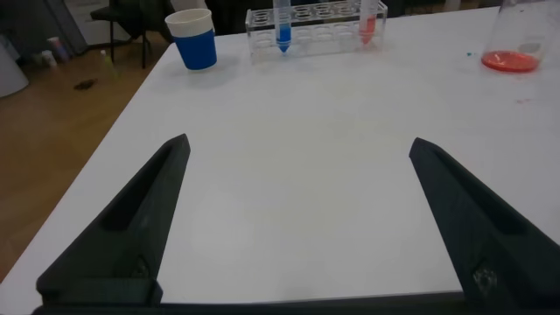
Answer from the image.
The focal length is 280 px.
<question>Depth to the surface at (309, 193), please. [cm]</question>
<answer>About 28.5 cm from the camera.</answer>
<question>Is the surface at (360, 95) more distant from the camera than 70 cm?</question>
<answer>nope</answer>
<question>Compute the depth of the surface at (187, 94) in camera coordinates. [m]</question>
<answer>The depth is 0.453 m.</answer>
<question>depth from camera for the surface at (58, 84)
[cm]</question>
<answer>Roughly 224.8 cm.</answer>
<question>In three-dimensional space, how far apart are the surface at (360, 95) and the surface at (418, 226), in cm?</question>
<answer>Best guess: 21.8 cm.</answer>
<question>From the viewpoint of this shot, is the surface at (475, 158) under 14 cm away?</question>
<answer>nope</answer>
